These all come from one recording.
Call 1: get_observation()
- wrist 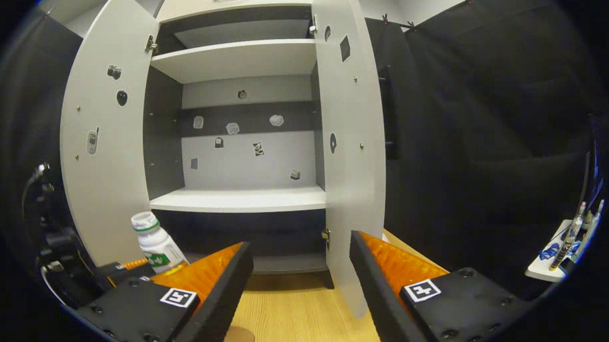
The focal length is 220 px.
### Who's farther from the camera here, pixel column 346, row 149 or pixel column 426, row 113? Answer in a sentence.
My answer is pixel column 426, row 113.

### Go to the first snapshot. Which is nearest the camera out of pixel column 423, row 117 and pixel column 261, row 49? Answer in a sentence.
Pixel column 261, row 49 is nearer the lens.

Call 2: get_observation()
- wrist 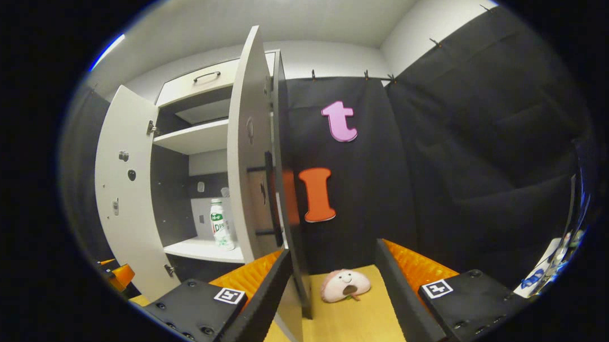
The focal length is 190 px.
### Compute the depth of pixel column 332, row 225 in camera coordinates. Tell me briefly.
Around 91.2 centimeters.

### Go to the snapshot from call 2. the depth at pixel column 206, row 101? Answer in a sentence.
The camera is 60.1 centimeters from pixel column 206, row 101.

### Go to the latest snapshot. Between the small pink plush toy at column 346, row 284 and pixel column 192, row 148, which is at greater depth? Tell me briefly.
Pixel column 192, row 148, by depth.

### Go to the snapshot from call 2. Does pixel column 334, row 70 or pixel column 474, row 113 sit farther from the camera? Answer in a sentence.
Pixel column 334, row 70 is the more distant one.

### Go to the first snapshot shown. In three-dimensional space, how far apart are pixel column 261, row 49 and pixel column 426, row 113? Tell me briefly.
Roughly 98.7 centimeters.

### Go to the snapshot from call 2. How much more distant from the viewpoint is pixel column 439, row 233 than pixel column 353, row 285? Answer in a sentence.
The gap is 13.7 centimeters.

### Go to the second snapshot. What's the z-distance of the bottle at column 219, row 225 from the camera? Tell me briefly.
57.3 centimeters, roughly.

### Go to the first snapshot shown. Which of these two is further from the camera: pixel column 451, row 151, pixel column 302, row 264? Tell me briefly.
Pixel column 451, row 151, I'd say.

